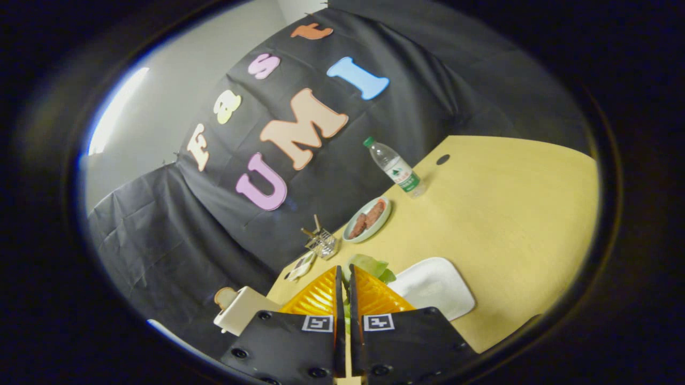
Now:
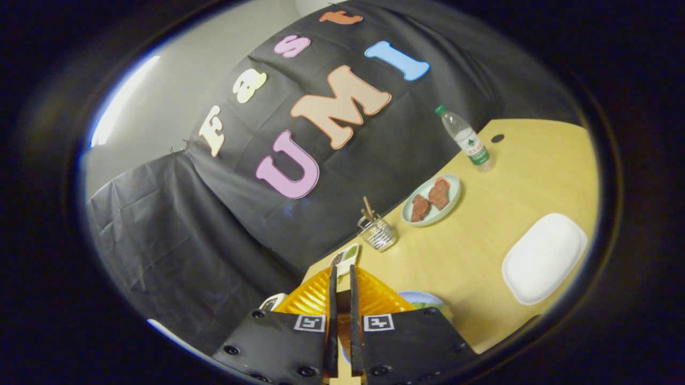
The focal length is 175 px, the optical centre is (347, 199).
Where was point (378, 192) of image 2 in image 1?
[339, 206]
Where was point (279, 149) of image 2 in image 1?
[253, 168]
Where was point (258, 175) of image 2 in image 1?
[237, 190]
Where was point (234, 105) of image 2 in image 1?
[215, 125]
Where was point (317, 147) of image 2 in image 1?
[283, 167]
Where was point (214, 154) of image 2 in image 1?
[201, 169]
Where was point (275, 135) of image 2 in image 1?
[249, 156]
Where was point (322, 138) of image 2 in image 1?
[287, 160]
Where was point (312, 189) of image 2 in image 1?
[282, 203]
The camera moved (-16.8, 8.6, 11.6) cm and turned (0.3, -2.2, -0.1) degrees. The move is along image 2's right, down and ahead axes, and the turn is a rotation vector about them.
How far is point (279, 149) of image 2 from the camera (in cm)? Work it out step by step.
Match in image 1: (253, 168)
Lens distortion: too large to triangulate
Depth by eye: about 81.8 cm
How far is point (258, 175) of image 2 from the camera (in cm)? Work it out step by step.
Match in image 1: (237, 190)
Lens distortion: too large to triangulate
Depth by eye: about 88.8 cm
